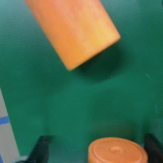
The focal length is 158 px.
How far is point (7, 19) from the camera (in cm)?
13.1
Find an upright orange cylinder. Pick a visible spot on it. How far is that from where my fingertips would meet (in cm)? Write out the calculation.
Where the fingertips would meet: at (95, 138), depth ≈ 16.0 cm
Upright orange cylinder: at (117, 152), depth ≈ 11.9 cm
Forward = object depth − fingertip depth = 11.9 − 16.0 = -4.1 cm
Right of the fingertips ≈ 1.3 cm
Down from the fingertips ≈ -0.4 cm
Total distance = √(forward² + right² + down²) = √((-4.1)² + 1.3² + (-0.4)²) = 4.3 cm
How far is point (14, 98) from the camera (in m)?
0.139
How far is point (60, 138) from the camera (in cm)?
14.4
